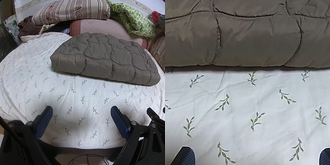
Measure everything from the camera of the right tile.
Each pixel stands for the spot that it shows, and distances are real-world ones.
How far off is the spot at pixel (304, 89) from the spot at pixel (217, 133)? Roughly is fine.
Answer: approximately 13 centimetres
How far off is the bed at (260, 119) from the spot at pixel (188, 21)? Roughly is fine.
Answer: approximately 15 centimetres
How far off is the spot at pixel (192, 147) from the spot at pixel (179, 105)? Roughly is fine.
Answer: approximately 6 centimetres
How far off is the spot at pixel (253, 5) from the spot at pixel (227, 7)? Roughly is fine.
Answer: approximately 3 centimetres
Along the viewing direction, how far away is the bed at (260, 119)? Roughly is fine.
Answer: approximately 22 centimetres
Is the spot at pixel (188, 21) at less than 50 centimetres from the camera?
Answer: yes
